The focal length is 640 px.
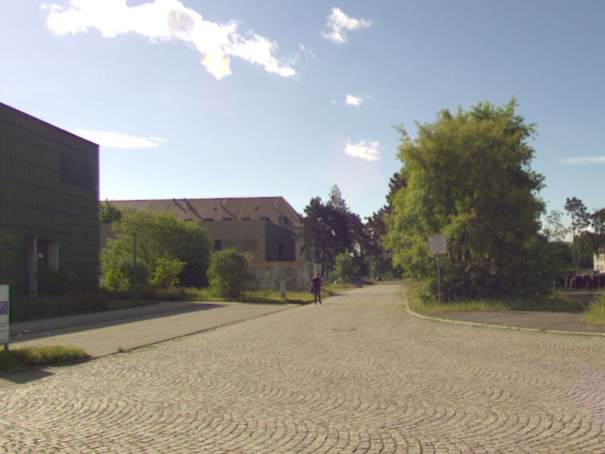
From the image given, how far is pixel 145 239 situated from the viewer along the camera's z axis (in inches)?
2163

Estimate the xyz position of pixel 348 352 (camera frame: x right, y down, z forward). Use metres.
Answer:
(0.92, 2.37, 12.32)

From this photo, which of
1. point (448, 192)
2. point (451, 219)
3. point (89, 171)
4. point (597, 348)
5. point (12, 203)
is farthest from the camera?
point (89, 171)

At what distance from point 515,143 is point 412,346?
73.9 ft

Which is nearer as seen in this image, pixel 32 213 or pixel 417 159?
pixel 417 159

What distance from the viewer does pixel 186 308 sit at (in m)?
31.7

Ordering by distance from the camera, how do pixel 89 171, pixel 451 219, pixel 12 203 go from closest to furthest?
pixel 451 219
pixel 12 203
pixel 89 171

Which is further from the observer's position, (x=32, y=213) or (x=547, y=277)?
(x=32, y=213)

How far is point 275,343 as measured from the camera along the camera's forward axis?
14.7 m

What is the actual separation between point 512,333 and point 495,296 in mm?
9843

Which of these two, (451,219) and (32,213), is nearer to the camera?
(451,219)

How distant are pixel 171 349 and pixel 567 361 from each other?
8040 mm

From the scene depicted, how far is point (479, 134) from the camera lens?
26931 mm

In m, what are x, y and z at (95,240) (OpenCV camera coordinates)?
(-13.66, 0.89, 45.41)

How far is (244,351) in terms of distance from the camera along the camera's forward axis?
13.1m

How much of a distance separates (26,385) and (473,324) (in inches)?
480

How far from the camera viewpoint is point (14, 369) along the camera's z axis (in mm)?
10914

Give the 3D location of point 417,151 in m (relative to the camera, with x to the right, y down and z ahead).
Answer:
(5.06, -3.23, 27.47)

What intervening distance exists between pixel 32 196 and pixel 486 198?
2590 centimetres

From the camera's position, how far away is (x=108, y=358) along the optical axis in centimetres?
1261

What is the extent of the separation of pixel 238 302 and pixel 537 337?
83.4 ft

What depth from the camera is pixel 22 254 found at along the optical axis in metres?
37.1

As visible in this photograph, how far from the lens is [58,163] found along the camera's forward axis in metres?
41.3
